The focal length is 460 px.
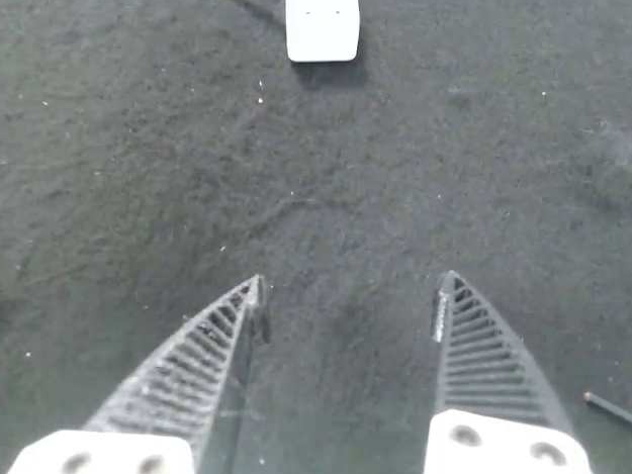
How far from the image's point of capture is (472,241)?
0.177m

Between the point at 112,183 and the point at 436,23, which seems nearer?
the point at 112,183

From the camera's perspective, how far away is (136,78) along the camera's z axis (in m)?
0.197

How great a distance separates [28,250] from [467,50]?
0.199 m

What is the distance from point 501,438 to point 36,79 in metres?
0.217

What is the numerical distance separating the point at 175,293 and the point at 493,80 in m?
0.159

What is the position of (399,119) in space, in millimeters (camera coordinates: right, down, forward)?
(35, -49, 193)

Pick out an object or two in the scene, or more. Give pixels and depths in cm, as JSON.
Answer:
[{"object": "lone socket", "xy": [322, 25], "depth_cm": 18.7}]

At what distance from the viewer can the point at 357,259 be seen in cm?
17.4

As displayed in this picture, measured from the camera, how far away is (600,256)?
175 millimetres

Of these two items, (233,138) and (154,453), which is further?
(233,138)

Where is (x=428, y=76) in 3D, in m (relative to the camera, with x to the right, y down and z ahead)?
(0.049, -0.070, 0.200)

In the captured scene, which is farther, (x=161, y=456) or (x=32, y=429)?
(x=32, y=429)

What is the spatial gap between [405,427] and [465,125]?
4.74 inches

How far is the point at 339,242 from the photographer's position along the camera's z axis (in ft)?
0.578

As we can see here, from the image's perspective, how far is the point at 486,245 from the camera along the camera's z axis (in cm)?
17.6

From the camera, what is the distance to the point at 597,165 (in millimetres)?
187

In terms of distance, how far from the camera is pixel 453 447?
0.247 ft
